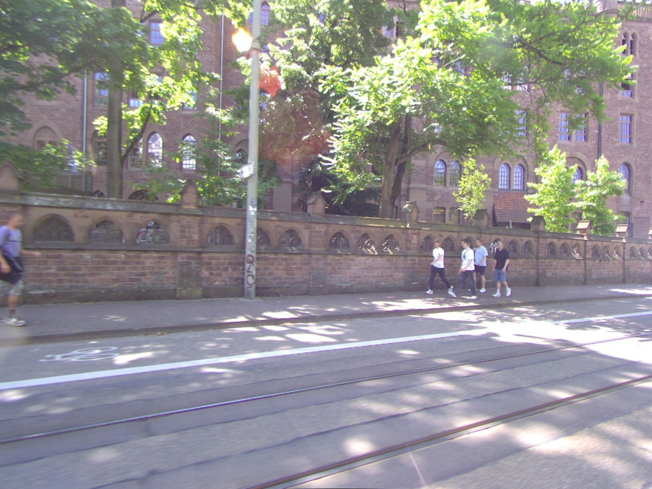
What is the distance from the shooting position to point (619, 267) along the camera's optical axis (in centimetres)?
1985

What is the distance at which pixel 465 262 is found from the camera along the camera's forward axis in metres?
12.2

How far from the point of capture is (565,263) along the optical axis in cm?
1775

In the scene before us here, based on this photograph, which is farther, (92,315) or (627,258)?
(627,258)

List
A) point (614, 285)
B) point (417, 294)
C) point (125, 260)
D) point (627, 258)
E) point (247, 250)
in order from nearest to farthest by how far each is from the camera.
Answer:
point (125, 260), point (247, 250), point (417, 294), point (614, 285), point (627, 258)

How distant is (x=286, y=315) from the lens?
27.4 feet

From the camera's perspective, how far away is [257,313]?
8448mm

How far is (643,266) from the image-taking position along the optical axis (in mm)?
21090

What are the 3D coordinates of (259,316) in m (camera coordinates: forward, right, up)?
(8.24, -1.35, -1.40)

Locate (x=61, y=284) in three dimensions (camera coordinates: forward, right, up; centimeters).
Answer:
(872, -562, -82)

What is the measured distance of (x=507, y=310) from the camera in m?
10.2

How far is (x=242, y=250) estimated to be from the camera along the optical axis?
10.5 metres

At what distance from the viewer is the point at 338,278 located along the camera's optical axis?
1198 centimetres

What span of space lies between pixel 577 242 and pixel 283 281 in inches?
572

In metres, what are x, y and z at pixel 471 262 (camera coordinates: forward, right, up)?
(12.11, 4.45, -0.53)

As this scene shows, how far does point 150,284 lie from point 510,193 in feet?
94.2

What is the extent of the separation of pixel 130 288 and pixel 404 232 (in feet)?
26.6

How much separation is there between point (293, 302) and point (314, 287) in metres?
1.54

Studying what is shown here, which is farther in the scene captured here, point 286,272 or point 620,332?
point 286,272

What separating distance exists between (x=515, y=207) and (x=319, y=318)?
2680 centimetres

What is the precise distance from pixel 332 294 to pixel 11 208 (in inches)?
295

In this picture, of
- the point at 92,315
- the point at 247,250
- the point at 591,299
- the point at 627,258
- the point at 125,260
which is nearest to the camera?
the point at 92,315
